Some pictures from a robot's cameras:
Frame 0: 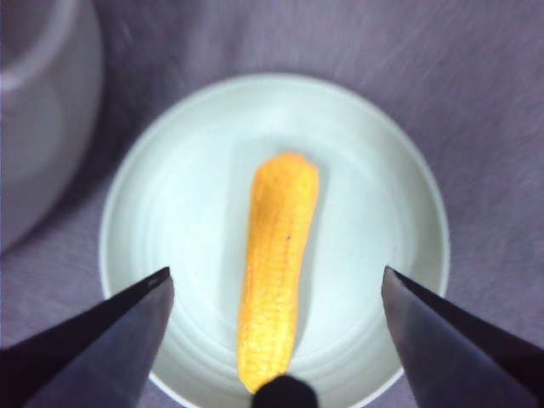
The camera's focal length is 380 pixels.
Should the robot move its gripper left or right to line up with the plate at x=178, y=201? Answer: left
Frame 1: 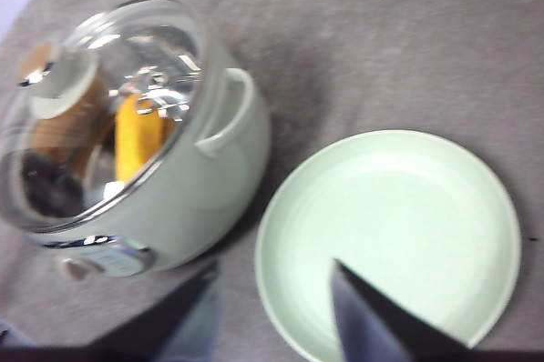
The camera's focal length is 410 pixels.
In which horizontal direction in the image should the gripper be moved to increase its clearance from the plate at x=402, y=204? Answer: left
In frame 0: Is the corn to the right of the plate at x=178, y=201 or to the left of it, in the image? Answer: right
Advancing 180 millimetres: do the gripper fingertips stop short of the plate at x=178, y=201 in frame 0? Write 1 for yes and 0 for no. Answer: 0
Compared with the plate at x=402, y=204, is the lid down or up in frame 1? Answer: up
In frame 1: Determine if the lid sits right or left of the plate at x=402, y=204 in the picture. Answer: left
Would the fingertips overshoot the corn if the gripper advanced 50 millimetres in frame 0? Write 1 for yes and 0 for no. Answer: 0
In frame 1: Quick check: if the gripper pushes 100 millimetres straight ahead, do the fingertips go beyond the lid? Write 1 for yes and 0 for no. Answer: 0
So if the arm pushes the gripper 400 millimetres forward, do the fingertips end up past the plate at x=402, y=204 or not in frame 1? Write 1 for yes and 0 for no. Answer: 1
